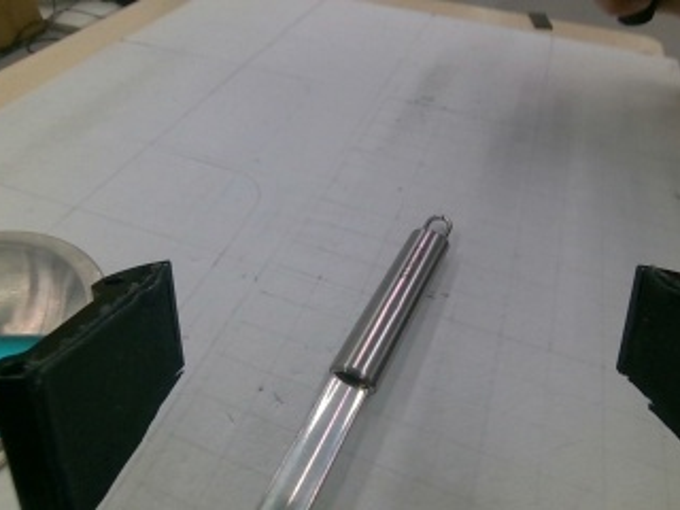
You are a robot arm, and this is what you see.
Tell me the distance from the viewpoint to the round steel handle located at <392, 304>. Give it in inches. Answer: 8.7
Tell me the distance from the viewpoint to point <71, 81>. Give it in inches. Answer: 15.0
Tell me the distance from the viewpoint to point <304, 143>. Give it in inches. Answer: 12.9
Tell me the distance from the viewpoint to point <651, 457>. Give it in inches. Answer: 7.2
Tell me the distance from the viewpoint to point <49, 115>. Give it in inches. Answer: 13.6
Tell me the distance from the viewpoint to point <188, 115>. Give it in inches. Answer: 13.7
